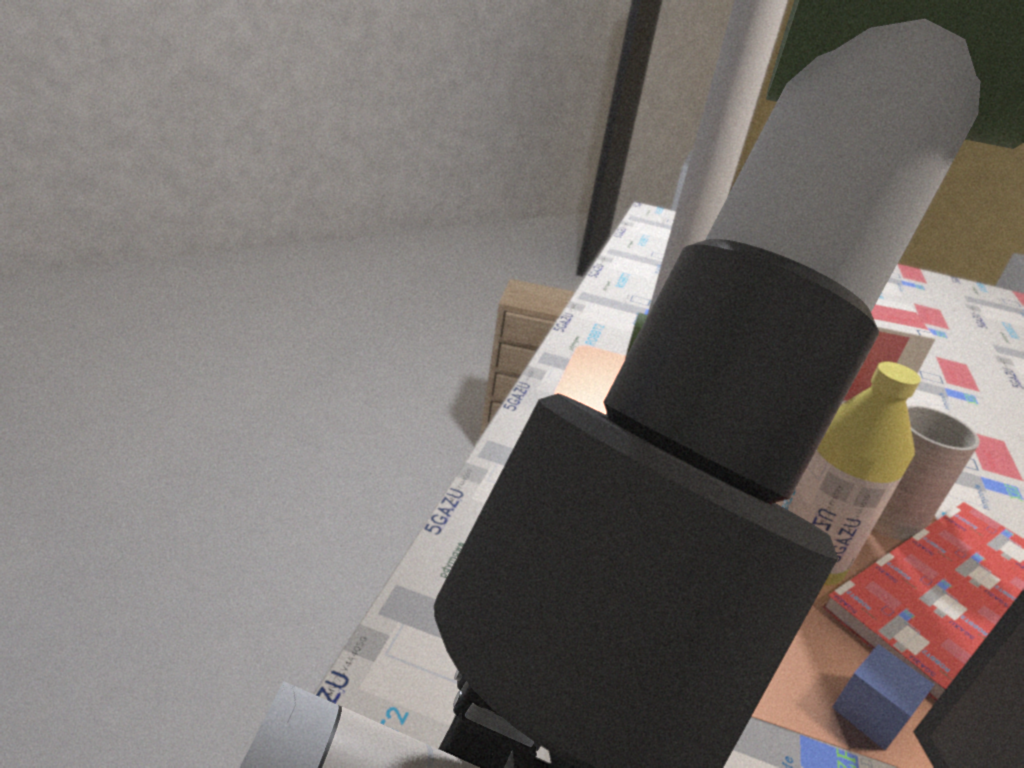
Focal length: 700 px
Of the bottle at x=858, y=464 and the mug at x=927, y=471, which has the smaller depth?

bottle

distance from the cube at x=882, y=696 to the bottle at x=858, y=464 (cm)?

16.0

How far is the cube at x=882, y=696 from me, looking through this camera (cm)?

46.1

